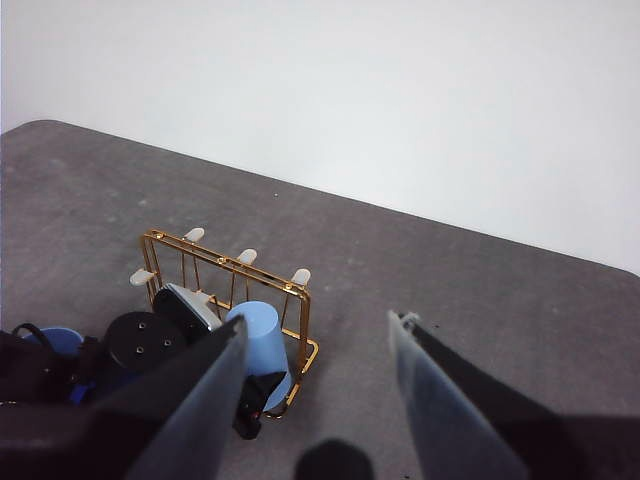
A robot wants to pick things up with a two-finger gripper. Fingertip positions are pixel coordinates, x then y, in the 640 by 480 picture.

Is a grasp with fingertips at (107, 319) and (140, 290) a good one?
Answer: No

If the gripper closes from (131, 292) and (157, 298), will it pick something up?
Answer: Yes

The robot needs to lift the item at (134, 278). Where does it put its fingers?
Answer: [[123, 298], [169, 291]]

